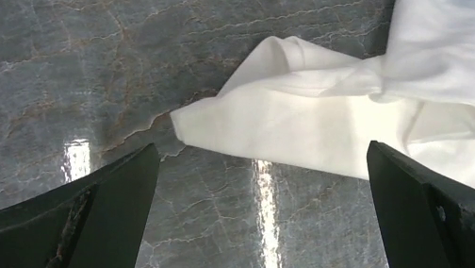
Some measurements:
Measured at the fingertips, my distance to the white cloth seen at column 462, row 92 is 0.116m.
